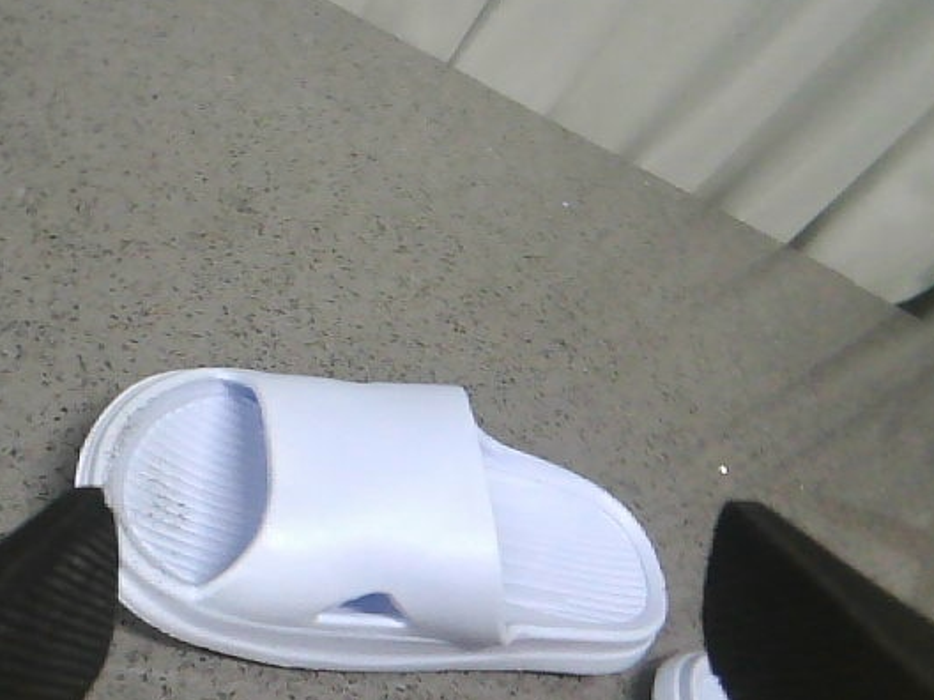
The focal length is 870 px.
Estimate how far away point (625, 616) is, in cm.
34.2
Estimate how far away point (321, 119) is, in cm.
47.9
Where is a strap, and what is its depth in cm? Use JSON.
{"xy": [379, 502], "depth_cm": 27.0}
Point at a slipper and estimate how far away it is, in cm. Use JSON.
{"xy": [321, 524], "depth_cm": 25.8}
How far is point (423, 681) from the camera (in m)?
0.301
